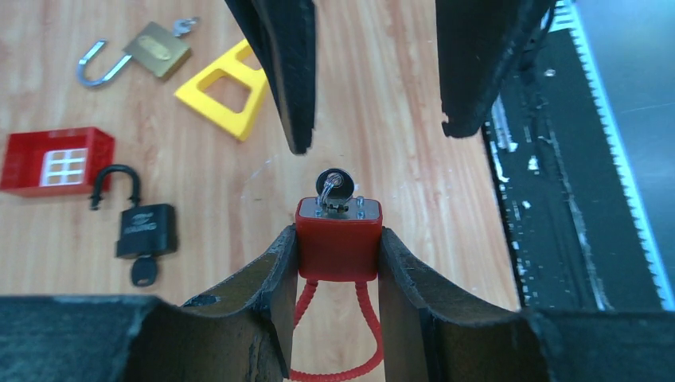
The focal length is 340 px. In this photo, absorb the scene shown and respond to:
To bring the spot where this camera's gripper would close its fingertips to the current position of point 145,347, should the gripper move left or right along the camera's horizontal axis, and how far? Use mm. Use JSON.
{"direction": "left", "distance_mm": 18}

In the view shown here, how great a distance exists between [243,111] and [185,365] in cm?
35.6

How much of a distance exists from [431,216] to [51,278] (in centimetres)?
39.8

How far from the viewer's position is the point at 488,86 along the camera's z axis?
0.108 metres

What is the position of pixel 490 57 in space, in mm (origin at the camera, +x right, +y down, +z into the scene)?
(45, -42, 104)

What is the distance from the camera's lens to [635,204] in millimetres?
332

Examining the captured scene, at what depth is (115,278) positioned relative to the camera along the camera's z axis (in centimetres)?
35.0

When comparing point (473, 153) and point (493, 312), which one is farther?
point (473, 153)

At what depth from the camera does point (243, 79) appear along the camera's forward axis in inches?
14.96

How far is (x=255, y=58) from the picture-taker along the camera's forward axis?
15.84 inches

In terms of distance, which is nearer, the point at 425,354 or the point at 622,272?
the point at 425,354

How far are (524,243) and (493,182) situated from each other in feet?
0.219

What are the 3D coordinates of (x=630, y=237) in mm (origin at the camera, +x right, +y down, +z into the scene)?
(274, 41, 325)

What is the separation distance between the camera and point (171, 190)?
370 mm

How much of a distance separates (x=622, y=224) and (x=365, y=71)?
0.992 feet

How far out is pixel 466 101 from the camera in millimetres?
117

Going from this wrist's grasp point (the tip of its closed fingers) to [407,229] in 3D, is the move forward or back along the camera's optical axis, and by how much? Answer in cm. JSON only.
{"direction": "forward", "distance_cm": 19.4}

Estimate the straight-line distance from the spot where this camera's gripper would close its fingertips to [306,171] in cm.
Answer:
22.3

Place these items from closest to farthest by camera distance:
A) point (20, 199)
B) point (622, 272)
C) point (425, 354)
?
point (425, 354) → point (622, 272) → point (20, 199)

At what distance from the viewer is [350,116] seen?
37.7cm

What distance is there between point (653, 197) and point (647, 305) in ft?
0.343

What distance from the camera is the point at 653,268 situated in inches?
12.47

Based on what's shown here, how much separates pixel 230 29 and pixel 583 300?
47.9cm

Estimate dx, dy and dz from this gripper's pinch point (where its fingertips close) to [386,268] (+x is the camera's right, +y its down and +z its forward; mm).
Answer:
(15, 7, -36)

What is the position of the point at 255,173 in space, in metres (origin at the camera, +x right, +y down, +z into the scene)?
(-0.095, -0.022, 0.368)

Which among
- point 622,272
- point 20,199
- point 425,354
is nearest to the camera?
point 425,354
